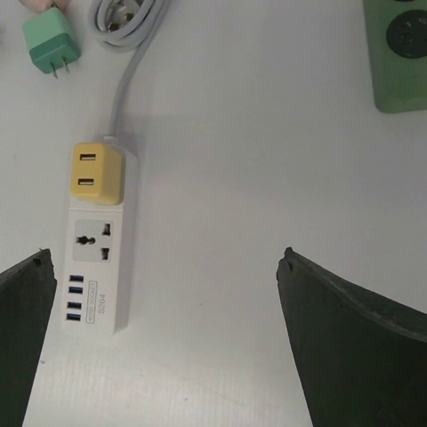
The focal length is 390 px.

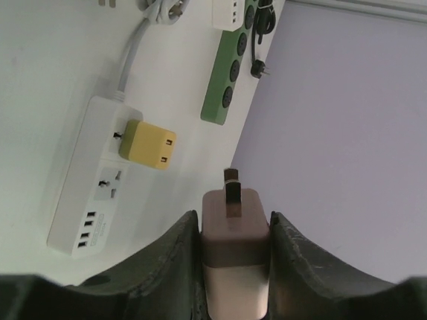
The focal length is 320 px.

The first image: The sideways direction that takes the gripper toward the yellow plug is left.
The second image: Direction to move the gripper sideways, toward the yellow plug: left.
